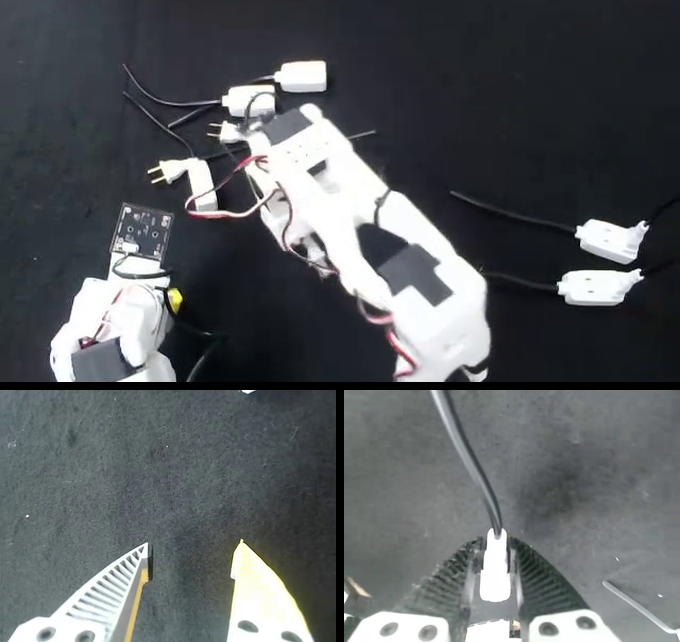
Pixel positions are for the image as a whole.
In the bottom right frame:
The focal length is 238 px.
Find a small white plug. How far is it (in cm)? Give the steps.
Position in the image: (495, 574)
Edge pixels: (495, 538), (495, 601)
Span in the image = 601 - 538 = 63 px
Physical span ≈ 3.2 cm
Distance = focal length · physical span / span in the image = 238 · 3.2 / 63 = 12.1 cm
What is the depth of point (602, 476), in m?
0.12
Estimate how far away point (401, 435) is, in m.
0.11
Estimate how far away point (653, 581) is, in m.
0.19
